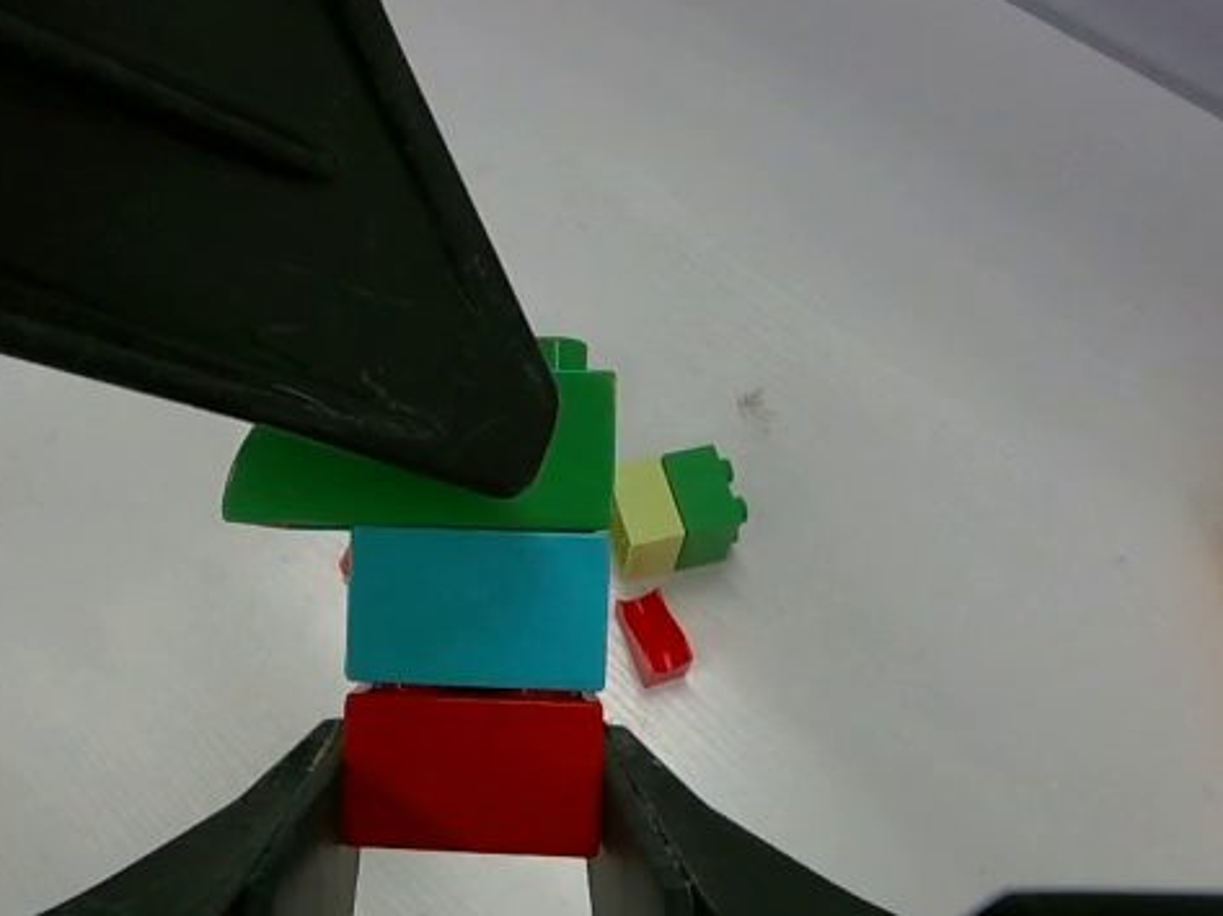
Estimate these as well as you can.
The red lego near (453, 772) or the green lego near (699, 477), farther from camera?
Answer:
green lego
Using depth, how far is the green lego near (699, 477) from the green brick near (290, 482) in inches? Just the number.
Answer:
9.8
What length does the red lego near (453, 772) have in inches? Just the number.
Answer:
1.2
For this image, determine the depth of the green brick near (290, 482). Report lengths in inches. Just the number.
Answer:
4.8
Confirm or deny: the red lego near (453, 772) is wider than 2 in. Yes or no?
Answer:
No.
